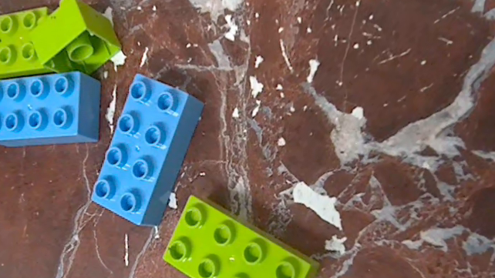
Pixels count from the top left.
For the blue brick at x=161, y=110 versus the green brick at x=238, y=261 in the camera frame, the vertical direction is up.
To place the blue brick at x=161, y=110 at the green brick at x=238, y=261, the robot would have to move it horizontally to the right in the image.
